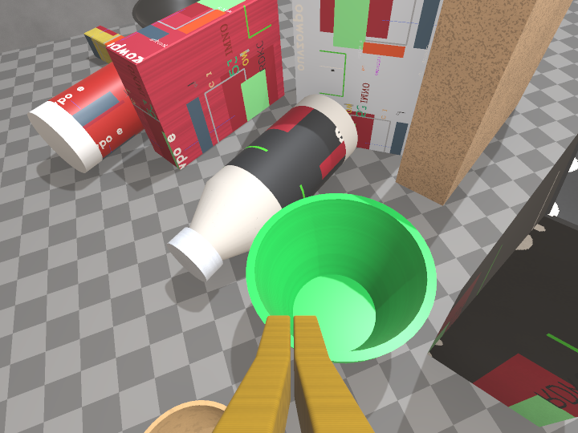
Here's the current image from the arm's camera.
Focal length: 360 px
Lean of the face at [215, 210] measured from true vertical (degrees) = 64°
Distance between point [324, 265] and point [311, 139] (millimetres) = 76 millimeters
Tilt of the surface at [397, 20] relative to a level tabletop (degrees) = 90°
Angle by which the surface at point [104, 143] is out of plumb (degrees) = 6°
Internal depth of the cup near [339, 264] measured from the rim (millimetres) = 53 millimeters
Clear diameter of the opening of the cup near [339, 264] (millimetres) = 74 millimeters
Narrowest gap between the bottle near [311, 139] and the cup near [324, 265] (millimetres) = 17 millimeters
